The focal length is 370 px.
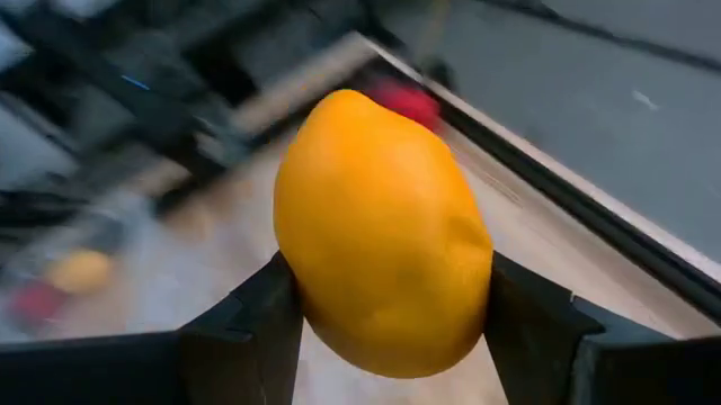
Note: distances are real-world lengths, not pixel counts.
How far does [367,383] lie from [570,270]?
221 millimetres

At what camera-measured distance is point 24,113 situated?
2677mm

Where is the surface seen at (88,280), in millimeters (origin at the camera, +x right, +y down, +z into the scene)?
(-438, 121, 569)

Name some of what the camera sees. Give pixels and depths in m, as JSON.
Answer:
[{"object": "orange citrus", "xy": [381, 235], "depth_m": 0.075}]

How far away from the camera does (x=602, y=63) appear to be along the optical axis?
1.745 metres

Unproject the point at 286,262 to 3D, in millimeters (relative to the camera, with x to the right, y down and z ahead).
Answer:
(-20, 15, 92)

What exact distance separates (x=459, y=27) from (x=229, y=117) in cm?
210.2

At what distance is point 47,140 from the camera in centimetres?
282.4

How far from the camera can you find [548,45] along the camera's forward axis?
1.967 m

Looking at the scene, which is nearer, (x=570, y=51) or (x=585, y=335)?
(x=585, y=335)

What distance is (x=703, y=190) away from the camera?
3.991 ft

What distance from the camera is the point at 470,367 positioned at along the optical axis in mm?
326

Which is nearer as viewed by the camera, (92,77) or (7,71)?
(92,77)

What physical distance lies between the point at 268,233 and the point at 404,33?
8.031 ft

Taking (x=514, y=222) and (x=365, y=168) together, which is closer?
(x=365, y=168)

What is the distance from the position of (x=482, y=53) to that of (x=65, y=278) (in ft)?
7.115

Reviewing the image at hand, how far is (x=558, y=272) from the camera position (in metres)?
0.347

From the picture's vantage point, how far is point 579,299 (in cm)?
7.4
